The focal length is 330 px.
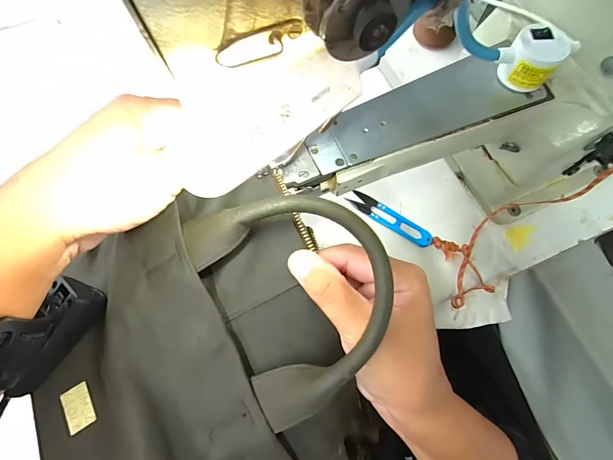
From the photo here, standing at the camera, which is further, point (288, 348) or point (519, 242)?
point (519, 242)

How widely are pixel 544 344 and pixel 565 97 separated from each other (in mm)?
532

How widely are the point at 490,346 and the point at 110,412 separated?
0.453m

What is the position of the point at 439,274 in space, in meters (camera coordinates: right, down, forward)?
(0.138, 0.046, 0.345)

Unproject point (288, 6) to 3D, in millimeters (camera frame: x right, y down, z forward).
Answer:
(-6, -70, 104)

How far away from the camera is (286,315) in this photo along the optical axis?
213 millimetres

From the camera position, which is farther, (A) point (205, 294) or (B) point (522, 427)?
(B) point (522, 427)

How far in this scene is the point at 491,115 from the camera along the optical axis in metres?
0.251

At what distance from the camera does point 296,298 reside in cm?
21.3

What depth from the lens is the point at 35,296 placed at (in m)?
0.171

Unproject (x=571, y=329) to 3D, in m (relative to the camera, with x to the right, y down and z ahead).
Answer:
(0.431, 0.162, 0.539)

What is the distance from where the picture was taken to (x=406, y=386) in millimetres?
192

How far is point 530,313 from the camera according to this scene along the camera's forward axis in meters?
0.622

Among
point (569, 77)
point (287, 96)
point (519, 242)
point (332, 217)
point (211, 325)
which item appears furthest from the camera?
point (519, 242)

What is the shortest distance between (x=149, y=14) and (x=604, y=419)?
2.611 ft

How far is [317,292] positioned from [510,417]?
14.34 inches

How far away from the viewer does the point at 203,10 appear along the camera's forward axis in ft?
0.295

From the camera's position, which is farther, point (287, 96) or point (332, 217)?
point (332, 217)

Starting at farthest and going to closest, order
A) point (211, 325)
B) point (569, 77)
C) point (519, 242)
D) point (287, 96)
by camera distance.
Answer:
point (519, 242) → point (569, 77) → point (211, 325) → point (287, 96)

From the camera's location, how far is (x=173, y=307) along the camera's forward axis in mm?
213

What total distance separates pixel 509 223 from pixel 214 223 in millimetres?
346

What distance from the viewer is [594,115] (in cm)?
25.1

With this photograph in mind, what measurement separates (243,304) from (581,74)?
0.992ft
